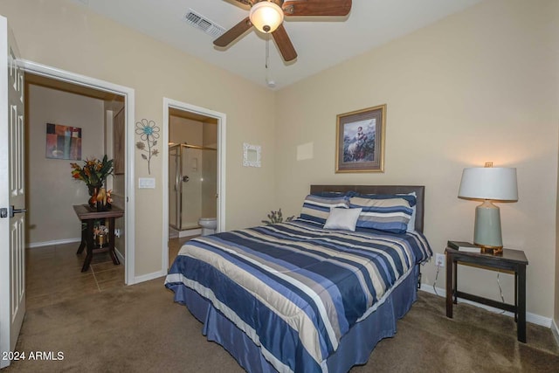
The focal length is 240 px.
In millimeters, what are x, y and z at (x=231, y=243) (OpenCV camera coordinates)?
(-385, 450, 1887)

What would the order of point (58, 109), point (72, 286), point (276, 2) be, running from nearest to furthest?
point (276, 2) → point (72, 286) → point (58, 109)

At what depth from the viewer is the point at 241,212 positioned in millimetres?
3807

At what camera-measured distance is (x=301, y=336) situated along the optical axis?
3.39 feet

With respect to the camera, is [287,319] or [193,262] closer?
[287,319]

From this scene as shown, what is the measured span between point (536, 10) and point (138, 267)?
4.49 m

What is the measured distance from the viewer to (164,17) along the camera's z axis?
8.02ft

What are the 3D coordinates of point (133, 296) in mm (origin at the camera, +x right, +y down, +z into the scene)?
(-1472, 1107, 2393)

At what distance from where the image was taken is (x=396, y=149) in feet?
9.04

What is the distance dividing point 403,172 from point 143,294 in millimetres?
3078

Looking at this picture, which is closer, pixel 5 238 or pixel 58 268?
pixel 5 238

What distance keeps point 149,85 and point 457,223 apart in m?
3.65

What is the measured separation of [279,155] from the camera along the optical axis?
419 cm

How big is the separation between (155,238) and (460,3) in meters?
4.00

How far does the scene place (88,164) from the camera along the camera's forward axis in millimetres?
3375

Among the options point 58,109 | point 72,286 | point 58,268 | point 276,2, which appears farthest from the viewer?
point 58,109

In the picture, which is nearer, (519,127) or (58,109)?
(519,127)

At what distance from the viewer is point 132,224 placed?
2664 millimetres

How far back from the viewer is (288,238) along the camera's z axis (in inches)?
82.4

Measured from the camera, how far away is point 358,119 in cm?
306

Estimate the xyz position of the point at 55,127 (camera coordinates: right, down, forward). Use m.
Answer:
(-3.92, -1.04, 4.16)

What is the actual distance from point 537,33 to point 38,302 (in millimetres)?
4937

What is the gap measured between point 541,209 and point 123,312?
143 inches
